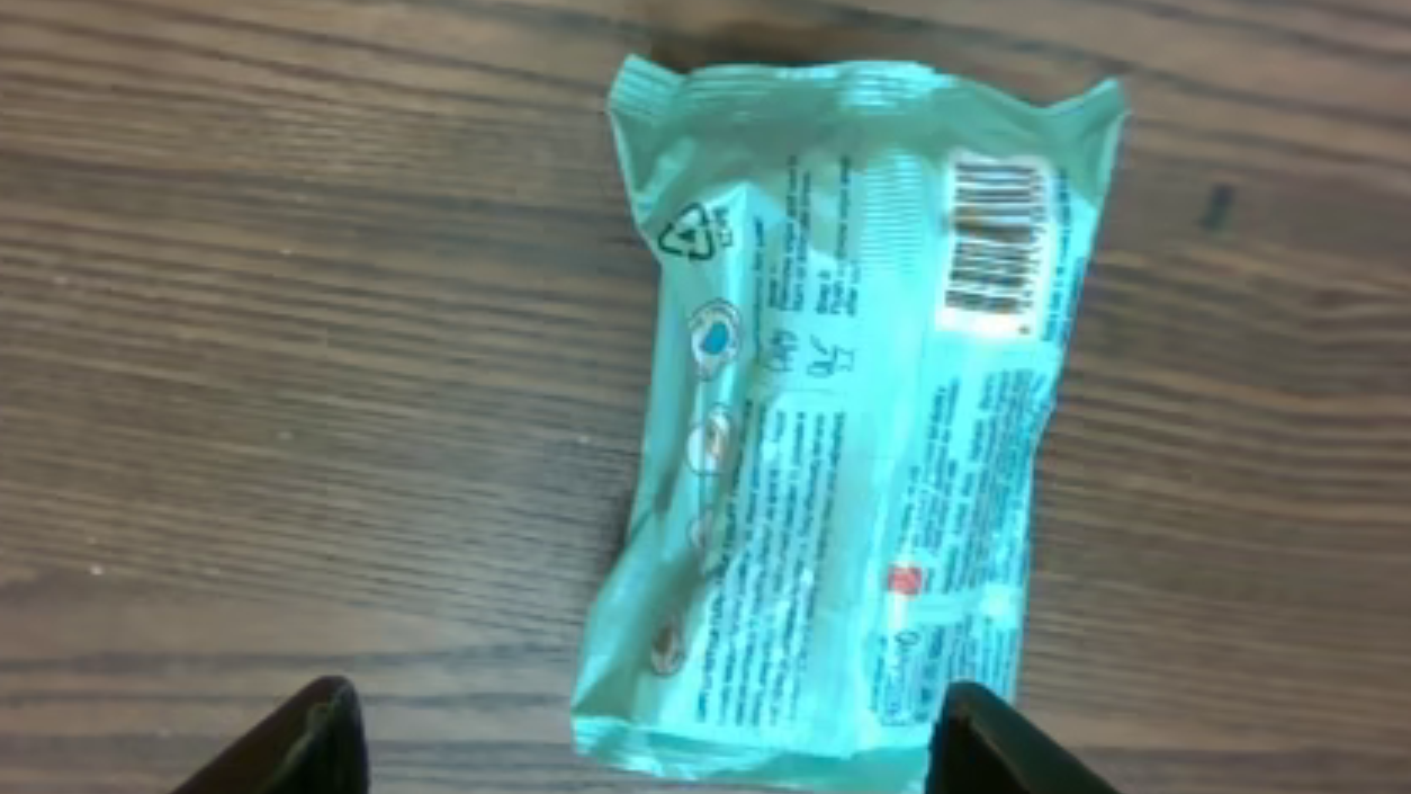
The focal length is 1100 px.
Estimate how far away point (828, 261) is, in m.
0.14
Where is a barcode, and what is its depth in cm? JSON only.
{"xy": [1000, 187], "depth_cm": 14.1}
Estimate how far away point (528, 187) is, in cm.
19.6
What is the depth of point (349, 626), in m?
0.23
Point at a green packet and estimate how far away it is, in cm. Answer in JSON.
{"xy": [865, 197], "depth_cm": 14.2}
